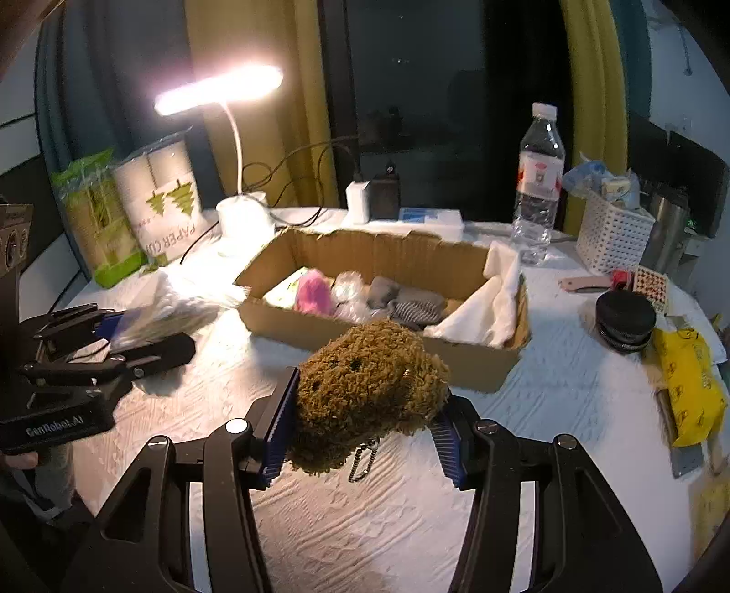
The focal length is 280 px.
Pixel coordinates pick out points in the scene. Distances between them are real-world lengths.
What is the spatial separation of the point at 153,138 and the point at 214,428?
2.258 ft

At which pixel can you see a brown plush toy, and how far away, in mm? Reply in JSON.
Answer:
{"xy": [370, 388], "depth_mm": 90}

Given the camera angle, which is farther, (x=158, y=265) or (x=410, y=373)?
(x=158, y=265)

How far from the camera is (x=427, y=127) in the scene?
0.71 m

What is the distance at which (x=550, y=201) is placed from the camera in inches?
10.93

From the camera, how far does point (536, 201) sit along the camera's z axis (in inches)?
11.33

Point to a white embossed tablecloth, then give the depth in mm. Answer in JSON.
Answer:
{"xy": [365, 525], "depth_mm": 143}

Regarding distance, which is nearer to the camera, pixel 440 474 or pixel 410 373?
pixel 410 373

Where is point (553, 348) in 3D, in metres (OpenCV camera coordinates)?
(0.197, 0.051, 0.235)

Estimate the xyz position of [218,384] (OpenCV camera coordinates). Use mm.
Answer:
(-138, 84, 240)

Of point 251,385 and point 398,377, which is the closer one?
point 398,377

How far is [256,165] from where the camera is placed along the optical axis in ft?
1.76

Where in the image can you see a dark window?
[411,91]

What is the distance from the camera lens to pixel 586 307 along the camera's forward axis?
269 millimetres

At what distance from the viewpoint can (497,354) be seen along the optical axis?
6.82 inches

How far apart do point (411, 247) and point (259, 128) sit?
45.3 centimetres

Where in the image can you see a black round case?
[625, 319]

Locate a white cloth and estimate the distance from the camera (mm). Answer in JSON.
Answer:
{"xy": [493, 301], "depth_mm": 232}

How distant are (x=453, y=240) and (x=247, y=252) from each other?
0.33 metres

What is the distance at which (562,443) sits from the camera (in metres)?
0.06

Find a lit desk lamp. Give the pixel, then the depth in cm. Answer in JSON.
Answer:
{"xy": [237, 137], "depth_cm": 36.0}

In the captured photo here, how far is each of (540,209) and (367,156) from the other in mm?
603

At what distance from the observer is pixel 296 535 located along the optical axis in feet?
0.45
